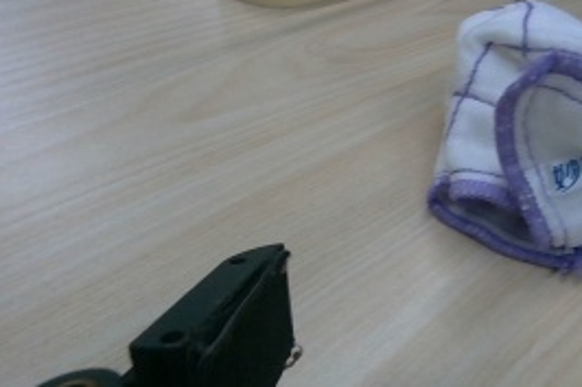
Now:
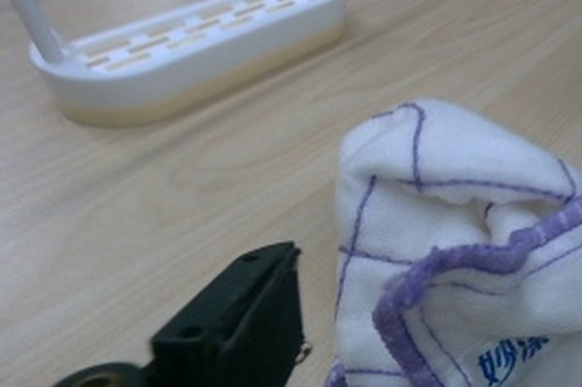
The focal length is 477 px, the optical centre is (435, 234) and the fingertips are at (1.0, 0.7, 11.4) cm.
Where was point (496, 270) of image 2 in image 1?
out of view
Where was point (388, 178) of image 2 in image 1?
[501, 43]
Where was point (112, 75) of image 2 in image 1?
out of view
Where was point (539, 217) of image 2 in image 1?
out of view
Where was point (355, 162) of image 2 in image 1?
[477, 30]
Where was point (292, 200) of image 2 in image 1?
[400, 79]
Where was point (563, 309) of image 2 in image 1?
out of view
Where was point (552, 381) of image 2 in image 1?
out of view
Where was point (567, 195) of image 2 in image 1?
out of view
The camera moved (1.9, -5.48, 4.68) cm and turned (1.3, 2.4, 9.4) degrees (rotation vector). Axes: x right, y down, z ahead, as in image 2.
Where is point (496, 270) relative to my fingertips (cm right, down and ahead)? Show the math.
Same point in image 1: out of view, so can't triangulate
Depth by eye ≈ 10.3 cm
Right of the camera = (x − centre x) × depth / focal length = (496 − 435) × 10.3 / 477 = 1.3 cm
Down from the camera = (y − centre y) × depth / focal length = (270 − 234) × 10.3 / 477 = 0.8 cm
Offset = (right, down, depth) − fingertips = (1.3, 0.8, 10.3) − (1.0, 0.7, 11.4) = (0.3, 0.1, -1.1) cm
Is that point where the fingertips would close? yes
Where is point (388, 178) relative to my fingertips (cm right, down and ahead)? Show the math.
Same point in image 1: (501, 43)
Lens distortion: small
Without the rotation = (501, 43) rotated by (-1.3, -2.4, -9.4) degrees = (450, 50)
Parallax in y = 50 − 178 = -128 px
Pixels from centre = 50 − 234 = -184 px
Depth = (focal length × move down − pixels from centre × move ahead) / parallax = (477 × (-5.48) − (-184) × 4.68) / (-128) = (-2613.96 − (-861.12)) / (-128) = -1752.84 / (-128) = 13.7 cm
Right of the camera = (x − centre x) × depth / focal length = (388 − 435) × 13.7 / 477 = -1.3 cm
Down from the camera = (y − centre y) × depth / focal length = (178 − 234) × 13.7 / 477 = -1.6 cm
Offset = (right, down, depth) − fingertips = (-1.3, -1.6, 13.7) − (1.0, 0.7, 11.4) = (-2.3, -2.3, 2.3) cm
Is that point where the fingertips would close? no
